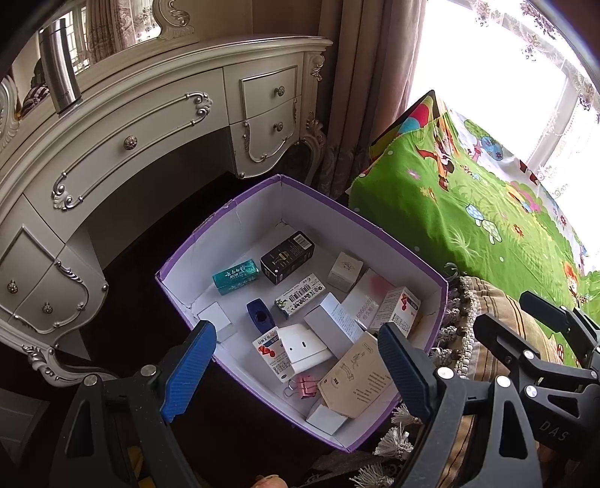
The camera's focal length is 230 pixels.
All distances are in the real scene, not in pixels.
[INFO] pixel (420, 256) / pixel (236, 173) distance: 497 mm
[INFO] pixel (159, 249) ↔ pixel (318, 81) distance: 959 mm
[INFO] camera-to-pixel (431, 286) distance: 281 mm
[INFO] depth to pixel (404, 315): 279 mm
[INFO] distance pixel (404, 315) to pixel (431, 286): 56 mm
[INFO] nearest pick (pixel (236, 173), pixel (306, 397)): pixel (306, 397)
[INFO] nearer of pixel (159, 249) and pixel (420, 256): pixel (420, 256)
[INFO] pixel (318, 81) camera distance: 565 mm
